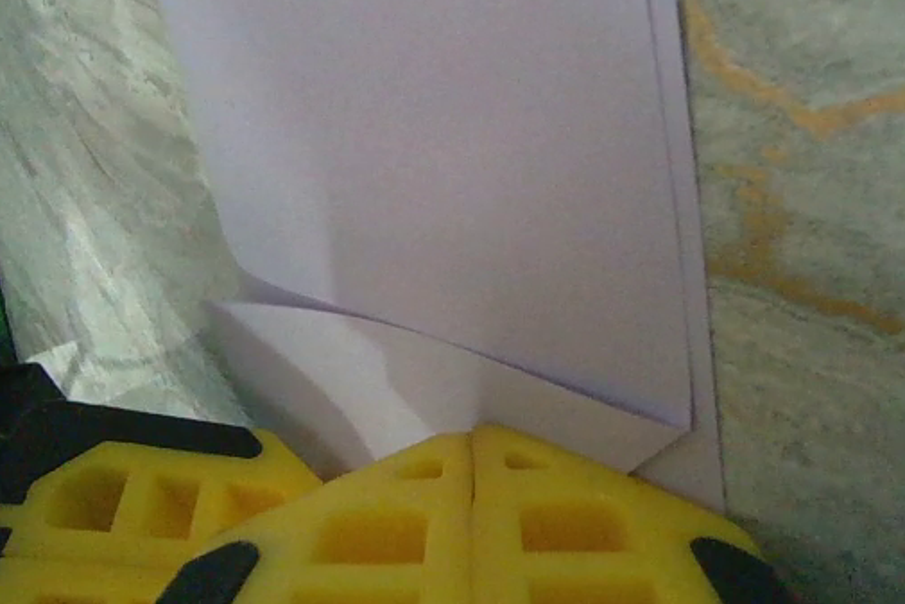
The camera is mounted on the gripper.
[request] What move do the gripper fingers need, in their own frame, to reach the paper @ (429, 90)?
A) left 5 mm, then up 49 mm, then forward 9 mm B) left 5 mm, then down 49 mm, then forward 9 mm
[reply] A
